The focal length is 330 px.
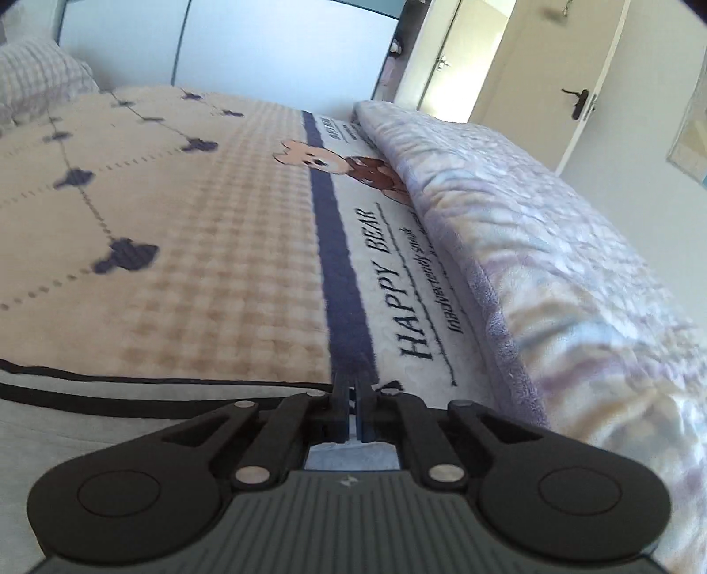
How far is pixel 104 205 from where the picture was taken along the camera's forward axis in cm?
27.8

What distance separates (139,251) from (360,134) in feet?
2.202

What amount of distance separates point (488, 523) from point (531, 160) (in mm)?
949

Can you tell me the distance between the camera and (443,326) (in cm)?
27.6

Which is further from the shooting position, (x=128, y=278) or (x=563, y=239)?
(x=563, y=239)

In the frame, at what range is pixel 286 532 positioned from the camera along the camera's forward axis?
42 millimetres

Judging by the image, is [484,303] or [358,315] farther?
[358,315]

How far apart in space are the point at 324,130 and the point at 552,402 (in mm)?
711

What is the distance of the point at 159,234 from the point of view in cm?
26.7

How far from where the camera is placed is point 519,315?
0.185 m

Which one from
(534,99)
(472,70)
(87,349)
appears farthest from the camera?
(472,70)

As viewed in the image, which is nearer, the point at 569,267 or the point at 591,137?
the point at 569,267

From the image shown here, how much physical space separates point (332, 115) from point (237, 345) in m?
1.335

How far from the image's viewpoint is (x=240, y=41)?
0.967 metres

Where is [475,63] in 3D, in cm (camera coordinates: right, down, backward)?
(104.9, -194.9, -204.2)

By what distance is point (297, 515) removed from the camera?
46mm

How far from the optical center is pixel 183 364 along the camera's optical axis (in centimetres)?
18.0

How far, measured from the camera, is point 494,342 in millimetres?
193

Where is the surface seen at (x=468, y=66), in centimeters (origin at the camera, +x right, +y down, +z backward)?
(100.7, -196.2, -211.6)

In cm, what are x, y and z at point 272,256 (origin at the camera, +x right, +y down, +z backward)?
(-6.8, -3.9, -28.6)

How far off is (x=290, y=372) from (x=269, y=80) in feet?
4.411

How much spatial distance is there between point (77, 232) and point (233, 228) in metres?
0.167

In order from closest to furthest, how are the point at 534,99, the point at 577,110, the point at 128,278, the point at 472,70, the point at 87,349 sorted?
the point at 87,349
the point at 128,278
the point at 577,110
the point at 534,99
the point at 472,70
